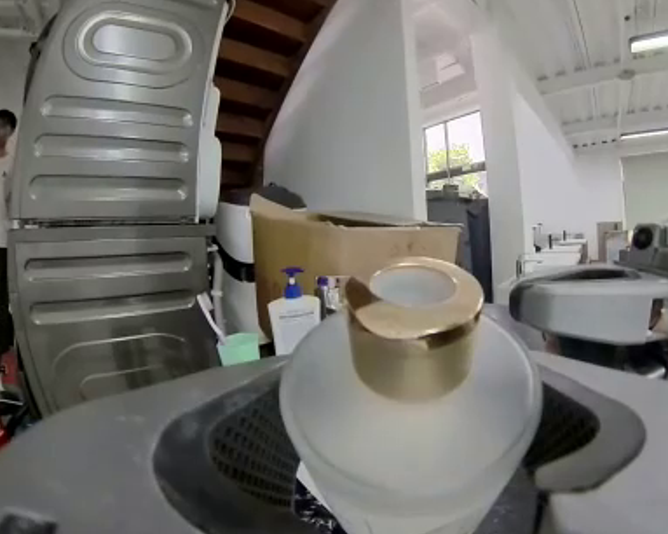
Is it the spot at pixel (x=217, y=292) or the spot at pixel (x=520, y=271) that's farther from the camera?
Answer:
spot at pixel (x=520, y=271)
Is it the spot at pixel (x=459, y=157) or the spot at pixel (x=478, y=79) that's farther from the camera?
Answer:
spot at pixel (x=459, y=157)
Is it the spot at pixel (x=611, y=86) or the spot at pixel (x=609, y=47) that's farther from the camera?
Answer:
spot at pixel (x=611, y=86)
What's the depth to the spot at pixel (x=224, y=201)? Give it in feet. Roughly is fine. Number only.
Answer:
5
How far are the spot at pixel (x=611, y=86) and the spot at pixel (x=520, y=271) from each other? Give it in feet. Roughly is fine. Number only.
Answer:
12
how far away is the spot at pixel (x=217, y=292) from the spot at pixel (x=478, y=79)
Give it in feet. Roughly is fine. Number only.
Answer:
7
Next, the distance between the spot at pixel (x=224, y=201) and the spot at pixel (x=609, y=47). Give it in feet. Roughly is fine. Number only.
Answer:
13
